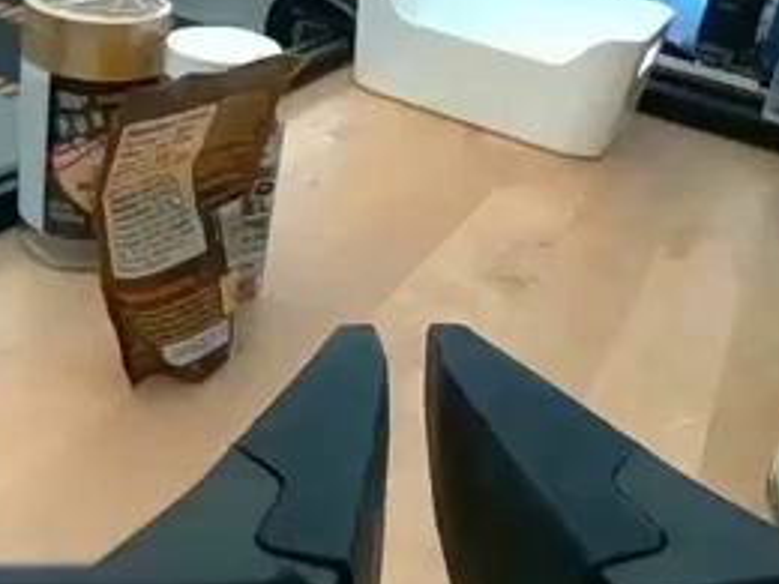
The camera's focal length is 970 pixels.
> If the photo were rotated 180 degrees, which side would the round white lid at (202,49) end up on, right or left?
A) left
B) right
B
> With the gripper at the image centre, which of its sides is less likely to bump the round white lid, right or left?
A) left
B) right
B
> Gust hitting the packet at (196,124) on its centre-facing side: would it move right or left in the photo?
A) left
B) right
A
